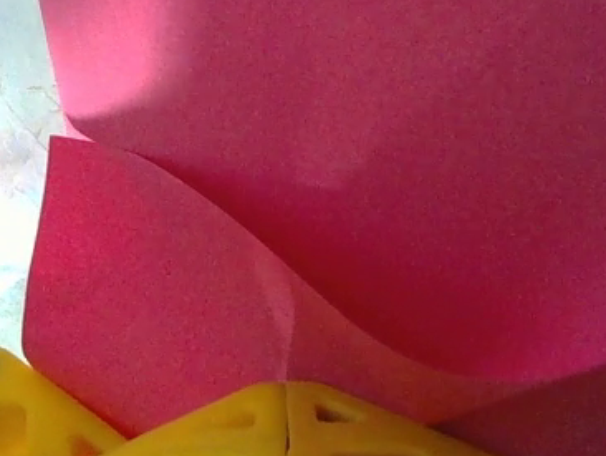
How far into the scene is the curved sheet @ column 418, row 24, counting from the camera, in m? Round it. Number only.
0.06
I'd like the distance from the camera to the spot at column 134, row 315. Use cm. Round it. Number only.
11
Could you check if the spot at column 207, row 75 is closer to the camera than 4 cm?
No.
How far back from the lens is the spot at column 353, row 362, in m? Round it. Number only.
0.08
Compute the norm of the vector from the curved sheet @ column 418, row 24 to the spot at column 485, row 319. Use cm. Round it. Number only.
3
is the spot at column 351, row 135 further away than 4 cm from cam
Yes.
